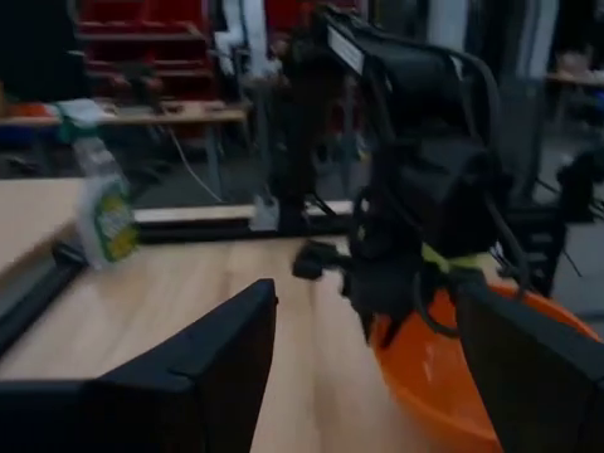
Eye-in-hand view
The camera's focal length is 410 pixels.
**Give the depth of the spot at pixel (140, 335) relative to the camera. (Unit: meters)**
0.57 m

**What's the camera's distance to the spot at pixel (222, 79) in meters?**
3.48 m

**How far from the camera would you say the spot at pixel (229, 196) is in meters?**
3.29 m

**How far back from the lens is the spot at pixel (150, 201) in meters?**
3.30 m

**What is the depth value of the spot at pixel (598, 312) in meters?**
1.85 m

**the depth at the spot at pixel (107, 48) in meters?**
3.58 m

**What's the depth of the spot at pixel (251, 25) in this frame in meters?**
2.41 m

